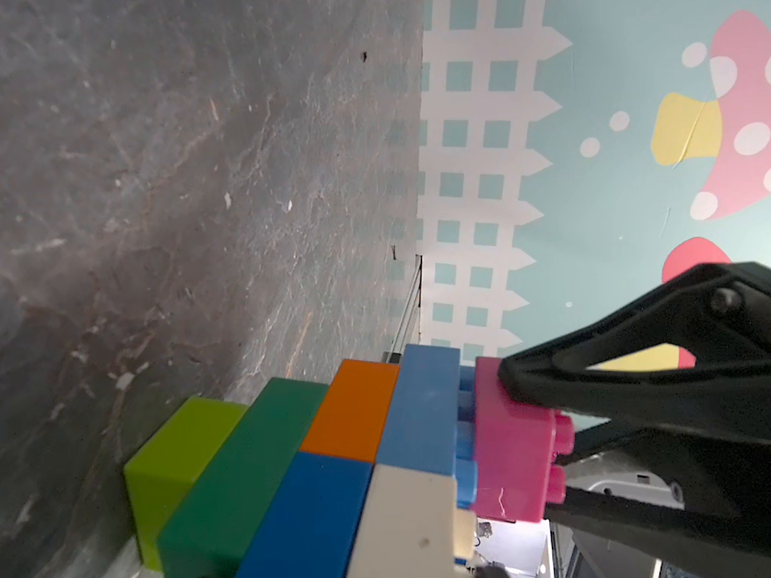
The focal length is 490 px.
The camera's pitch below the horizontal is 10 deg.
